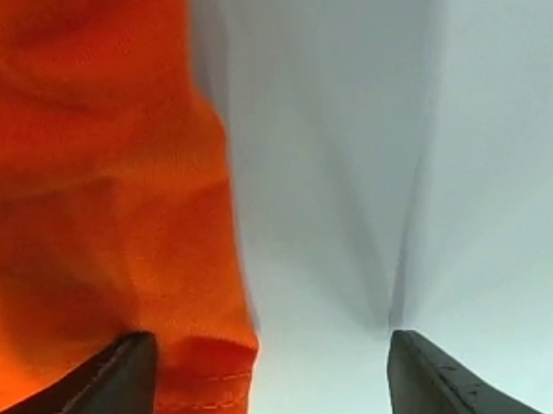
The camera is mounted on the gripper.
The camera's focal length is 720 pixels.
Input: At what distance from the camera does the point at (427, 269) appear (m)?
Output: 0.15
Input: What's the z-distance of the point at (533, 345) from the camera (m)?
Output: 0.16
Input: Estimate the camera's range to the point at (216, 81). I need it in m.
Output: 0.13
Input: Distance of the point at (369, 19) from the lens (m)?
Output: 0.12
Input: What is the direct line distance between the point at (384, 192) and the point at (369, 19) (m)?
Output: 0.03
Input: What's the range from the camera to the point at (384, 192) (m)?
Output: 0.14
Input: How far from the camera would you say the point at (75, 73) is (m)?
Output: 0.11
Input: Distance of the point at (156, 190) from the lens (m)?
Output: 0.13
